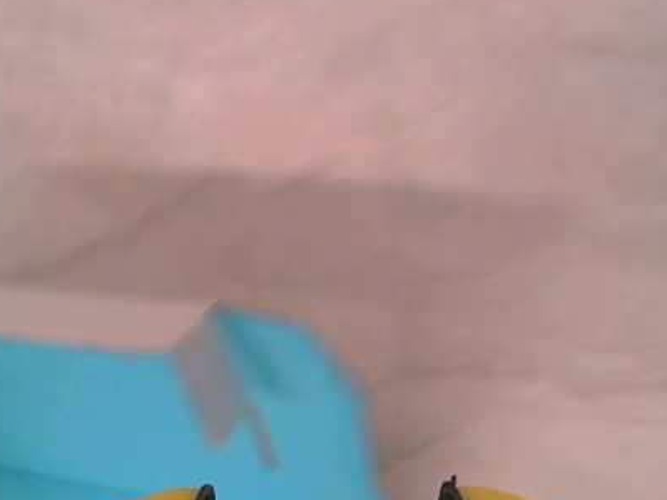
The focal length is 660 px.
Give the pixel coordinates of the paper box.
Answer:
(91,407)

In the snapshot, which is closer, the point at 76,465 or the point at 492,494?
the point at 492,494

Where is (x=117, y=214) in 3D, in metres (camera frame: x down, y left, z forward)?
(-0.019, 0.119, 0.360)

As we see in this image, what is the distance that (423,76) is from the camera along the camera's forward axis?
32.6 centimetres

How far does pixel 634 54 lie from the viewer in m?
0.294

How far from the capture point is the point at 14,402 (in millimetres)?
261

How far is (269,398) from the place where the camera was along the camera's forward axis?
211 millimetres

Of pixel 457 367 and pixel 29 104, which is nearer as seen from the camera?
pixel 457 367

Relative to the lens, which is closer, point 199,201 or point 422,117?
point 422,117

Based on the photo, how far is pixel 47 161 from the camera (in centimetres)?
39.3

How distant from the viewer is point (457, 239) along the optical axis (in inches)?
11.46

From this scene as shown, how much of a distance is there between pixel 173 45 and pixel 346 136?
0.135 metres

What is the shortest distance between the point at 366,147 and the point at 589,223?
109 millimetres

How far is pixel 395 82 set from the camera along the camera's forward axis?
1.082 ft

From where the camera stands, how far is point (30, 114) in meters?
0.411

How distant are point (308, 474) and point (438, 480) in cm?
5.6

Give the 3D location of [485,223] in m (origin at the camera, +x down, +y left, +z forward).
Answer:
(-0.011, -0.066, 0.290)

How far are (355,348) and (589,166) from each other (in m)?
0.127
